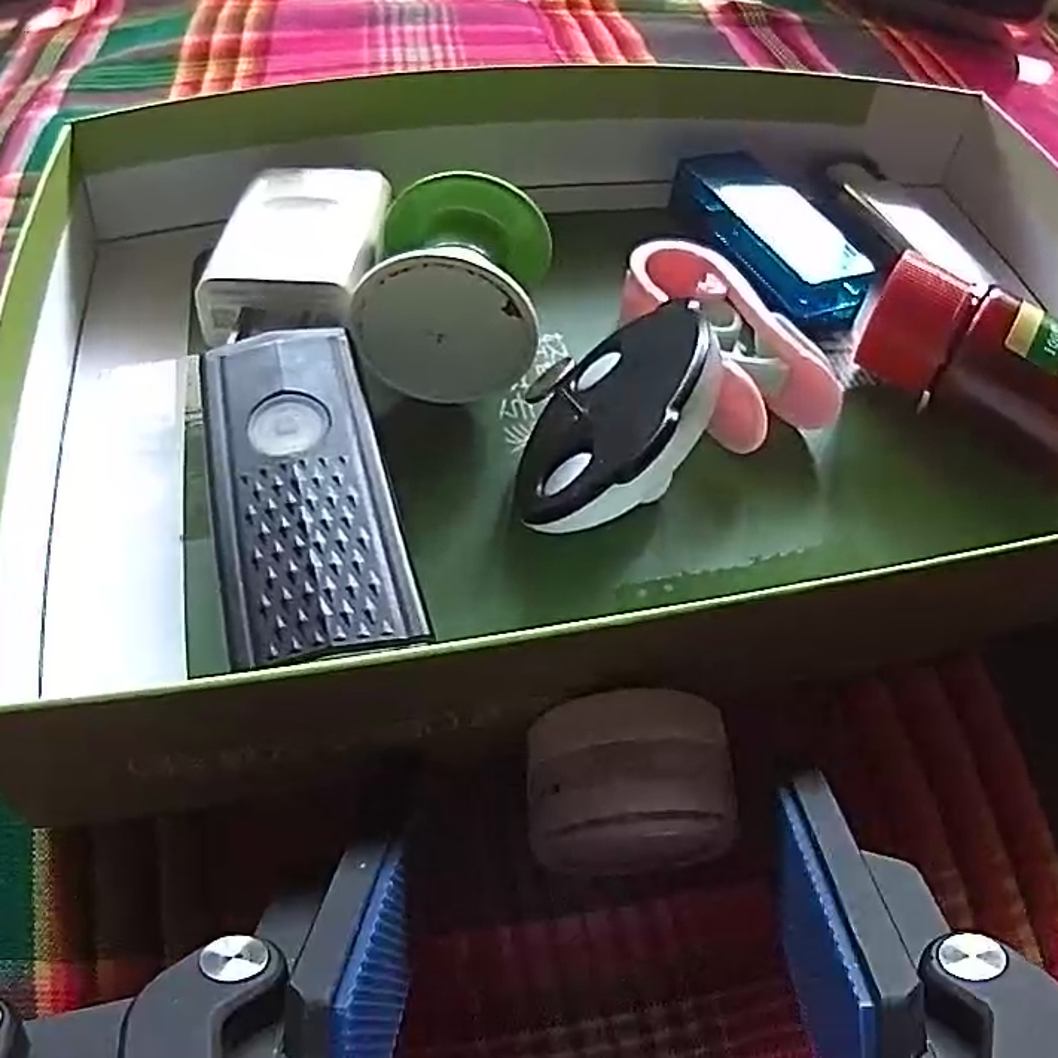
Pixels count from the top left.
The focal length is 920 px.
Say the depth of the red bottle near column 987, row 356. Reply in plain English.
165 mm, roughly.
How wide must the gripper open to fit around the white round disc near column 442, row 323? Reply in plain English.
That'd be about 34 mm.
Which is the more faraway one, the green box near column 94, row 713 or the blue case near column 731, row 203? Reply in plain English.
The blue case, I'd say.
